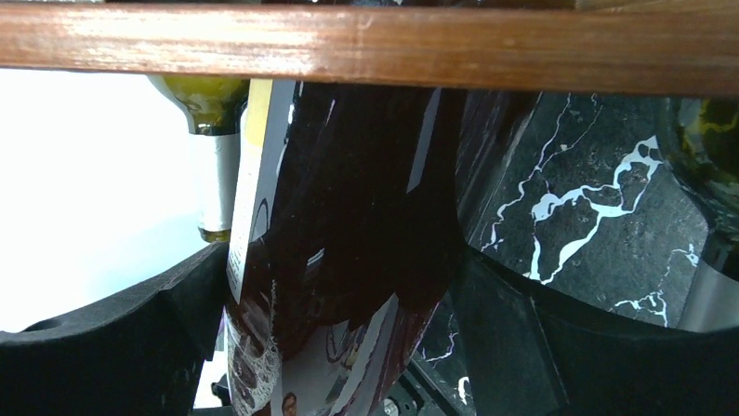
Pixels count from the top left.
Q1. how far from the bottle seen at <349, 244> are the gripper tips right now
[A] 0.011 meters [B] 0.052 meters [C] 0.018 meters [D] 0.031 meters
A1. B

